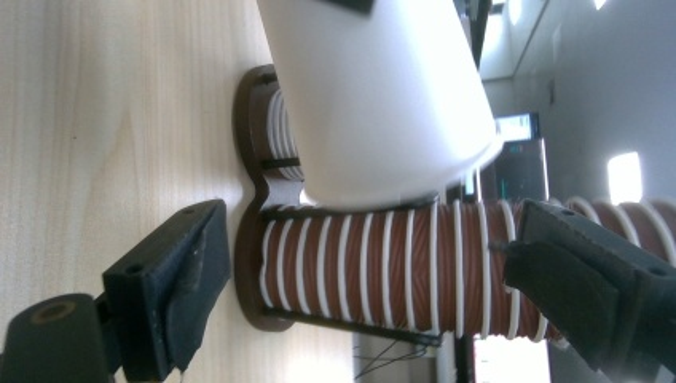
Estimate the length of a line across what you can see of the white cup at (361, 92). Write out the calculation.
Physical size ~ 6.4 cm
Endpoints: (288, 112), (474, 62)
Size in the image = sqrt((474 - 288)**2 + (112 - 62)**2) = 193 px
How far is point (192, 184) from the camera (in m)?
0.209
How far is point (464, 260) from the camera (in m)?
0.192
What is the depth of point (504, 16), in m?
2.746
